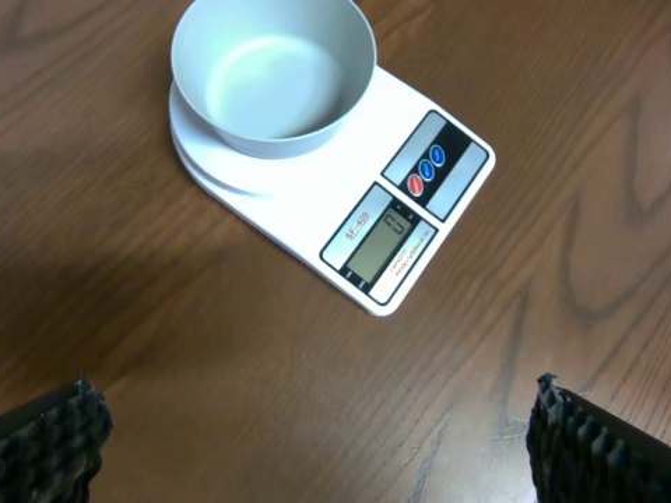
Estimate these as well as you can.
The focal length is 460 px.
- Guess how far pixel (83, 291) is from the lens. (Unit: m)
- Around 0.299 m.
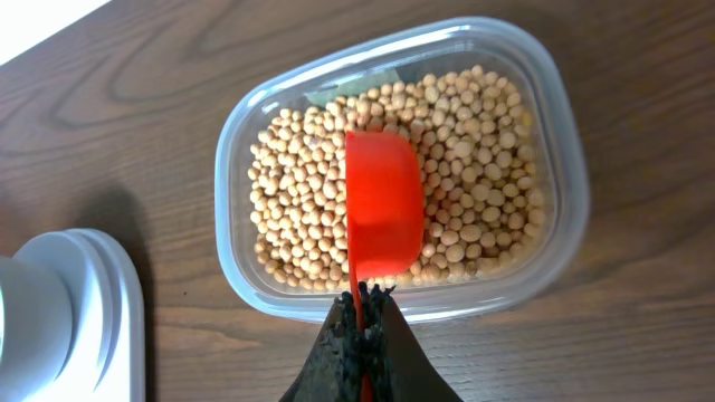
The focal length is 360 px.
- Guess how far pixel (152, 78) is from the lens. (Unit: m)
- Around 0.330 m.
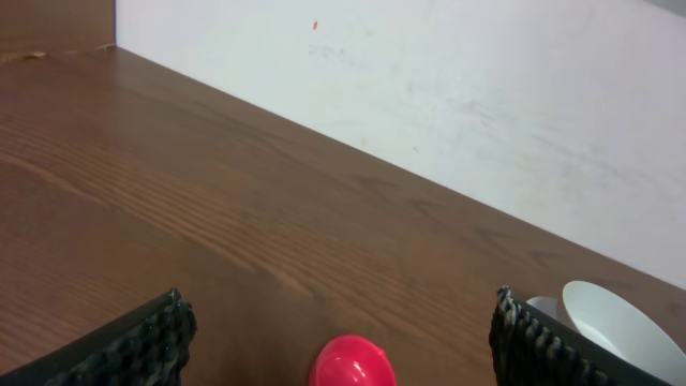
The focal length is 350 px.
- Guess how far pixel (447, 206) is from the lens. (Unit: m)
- Around 0.559 m.
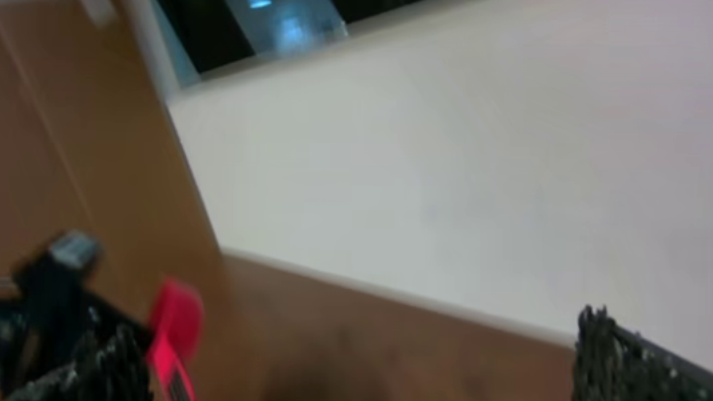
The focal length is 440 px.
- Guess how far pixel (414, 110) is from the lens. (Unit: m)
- Around 0.515 m.
